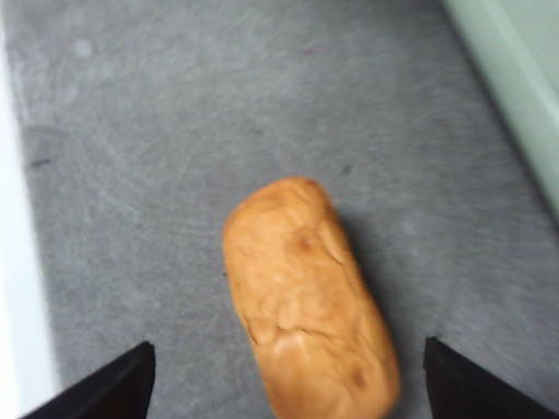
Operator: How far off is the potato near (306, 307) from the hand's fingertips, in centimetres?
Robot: approx. 3.5 centimetres
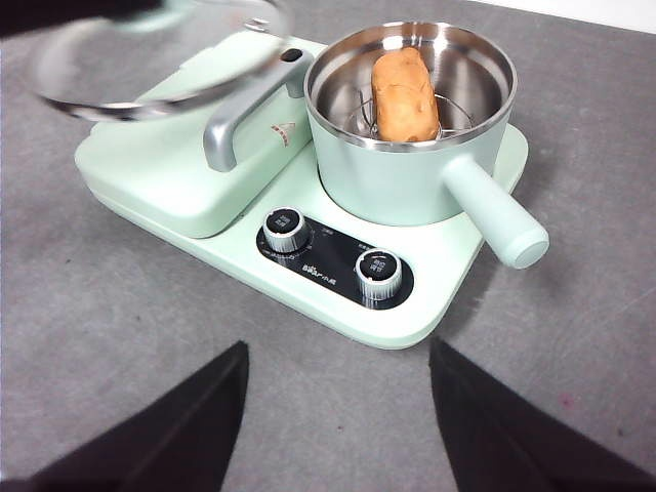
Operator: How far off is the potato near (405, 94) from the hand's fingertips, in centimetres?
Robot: approx. 27.1 centimetres
